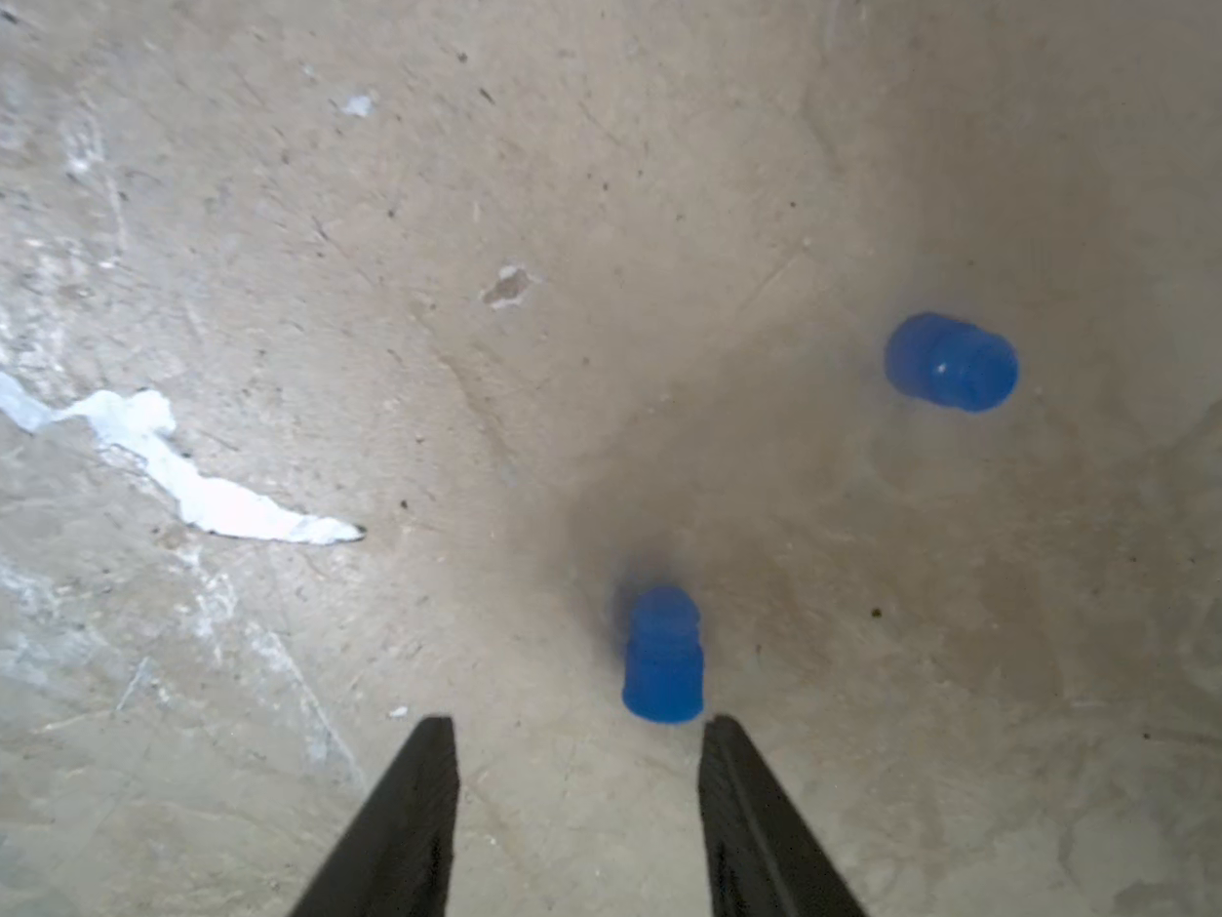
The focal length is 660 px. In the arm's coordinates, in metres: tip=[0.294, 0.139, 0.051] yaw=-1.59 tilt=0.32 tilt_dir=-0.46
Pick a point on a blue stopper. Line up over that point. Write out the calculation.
Blue stopper: at (667, 648)
Where the gripper would land: (551, 612)
Gap right in the picture ≈ 0.021 m
Gap up in the picture ≈ -0.002 m
Picture right, in the arm's axes = (cos(yaw), sin(yaw)) = (cos(-1.59), sin(-1.59)) = (-0.019, -1.000)
Picture up, in the arm's axes = (-sin(yaw), cos(yaw)) = (1.000, -0.019)
Move = gap right · picture right + gap up · picture up = 0.021 · (-0.019, -1.000) + (-0.002) · (1.000, -0.019) = (-0.002, -0.021) m
Goal = tip + move = (0.294, 0.139) + (-0.002, -0.021) = (0.292, 0.118) m
Distance to move = √((-0.002)² + (-0.021)²) = 0.021 m
Lined up to begin with (within 0.02 m)? 0.021 ≥ 0.02, so no
